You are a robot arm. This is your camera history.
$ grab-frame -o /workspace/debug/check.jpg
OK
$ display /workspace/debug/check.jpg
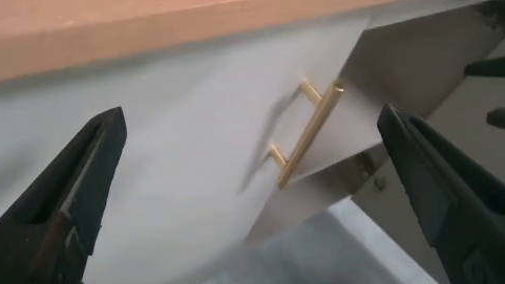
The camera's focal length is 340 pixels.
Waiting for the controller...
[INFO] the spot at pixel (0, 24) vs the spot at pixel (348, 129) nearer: The spot at pixel (0, 24)
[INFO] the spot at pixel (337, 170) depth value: 89.8cm
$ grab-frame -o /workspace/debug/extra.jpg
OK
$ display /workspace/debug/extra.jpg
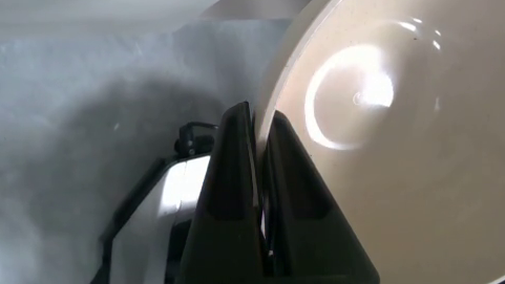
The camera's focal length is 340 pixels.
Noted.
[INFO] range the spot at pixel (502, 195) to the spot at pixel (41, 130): 69.7cm
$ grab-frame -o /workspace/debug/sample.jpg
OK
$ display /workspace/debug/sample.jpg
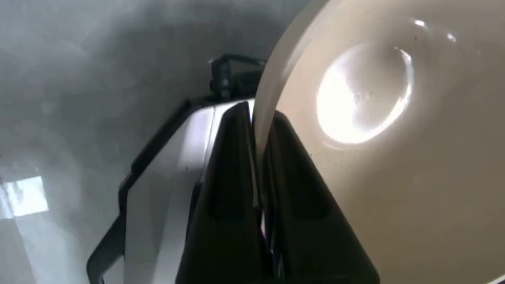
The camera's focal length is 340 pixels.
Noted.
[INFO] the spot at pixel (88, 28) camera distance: 55.9cm
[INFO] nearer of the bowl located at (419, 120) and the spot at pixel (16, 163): The bowl located at (419, 120)
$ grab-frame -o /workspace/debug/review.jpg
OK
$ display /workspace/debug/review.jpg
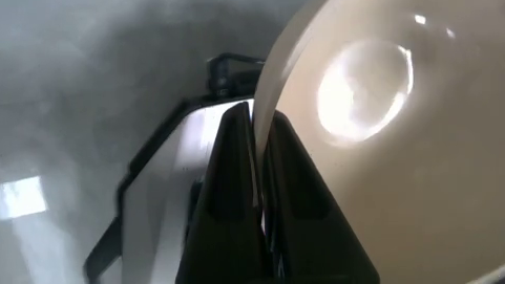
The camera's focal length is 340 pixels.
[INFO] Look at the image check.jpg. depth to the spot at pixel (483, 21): 55.9cm
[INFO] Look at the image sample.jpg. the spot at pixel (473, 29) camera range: 15.4cm
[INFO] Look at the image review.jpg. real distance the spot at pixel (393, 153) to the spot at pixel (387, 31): 6.1cm
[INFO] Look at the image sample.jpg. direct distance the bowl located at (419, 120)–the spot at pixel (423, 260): 6.8cm
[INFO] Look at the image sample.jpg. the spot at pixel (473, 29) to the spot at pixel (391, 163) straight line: 7.1cm
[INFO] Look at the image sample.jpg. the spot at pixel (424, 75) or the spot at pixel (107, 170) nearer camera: The spot at pixel (424, 75)
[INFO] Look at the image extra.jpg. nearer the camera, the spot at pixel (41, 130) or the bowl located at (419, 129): The bowl located at (419, 129)
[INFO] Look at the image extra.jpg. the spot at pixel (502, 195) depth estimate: 17.5cm
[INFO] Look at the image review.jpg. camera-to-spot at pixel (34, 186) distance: 61.9cm
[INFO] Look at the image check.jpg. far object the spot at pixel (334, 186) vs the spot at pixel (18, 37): The spot at pixel (334, 186)
